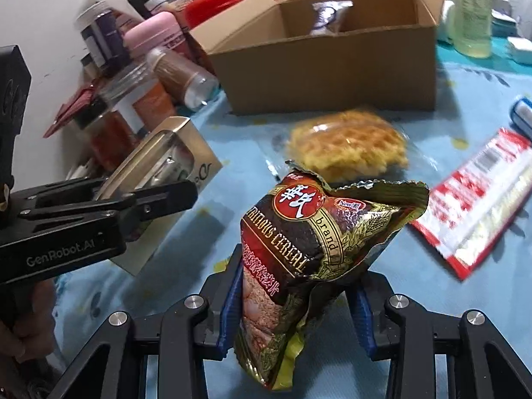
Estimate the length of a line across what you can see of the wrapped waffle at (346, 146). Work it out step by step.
Physical size: about 8.9 cm
Edge pixels: (286, 156), (404, 137)
Size in the image = sqrt((404 - 286)^2 + (156 - 137)^2) = 120 px
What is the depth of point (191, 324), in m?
0.065
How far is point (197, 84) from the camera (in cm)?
32.6
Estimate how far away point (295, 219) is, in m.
0.091
